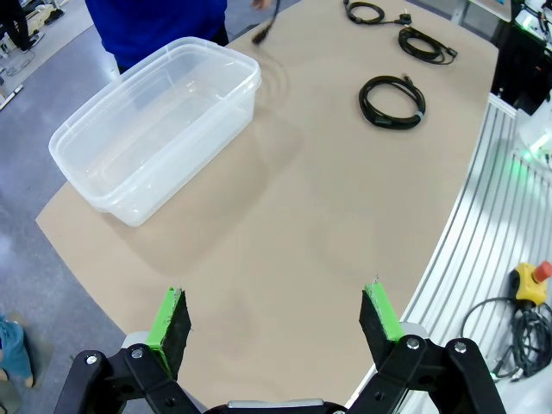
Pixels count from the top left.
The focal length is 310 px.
<question>Identify whichever of the surface at <451, 90> and the surface at <53, 395> lies farther from the camera. Reply in plain English.</question>
<answer>The surface at <53, 395>, I'd say.</answer>
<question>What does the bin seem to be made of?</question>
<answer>Clear plastic.</answer>
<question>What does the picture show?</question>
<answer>A robot gripper's two black and green fingers reach over a tan table holding a clear bin and coiled black cables, with a person standing nearby.</answer>
<question>How far is the surface at <73, 143> located from the yellow stop button at <530, 279>? Use cm. Reply in plain English.</question>
<answer>About 90.9 centimeters.</answer>
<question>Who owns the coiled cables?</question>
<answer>Can't tell from the photo.</answer>
<question>Range to the surface at <328, 175>? Use cm. Reply in plain English.</question>
<answer>49.7 centimeters.</answer>
<question>I'm trying to tell which is farther from the camera, the yellow stop button at <530, 279> or the surface at <341, 56>. Reply in plain English.</question>
<answer>The surface at <341, 56>, it's more distant.</answer>
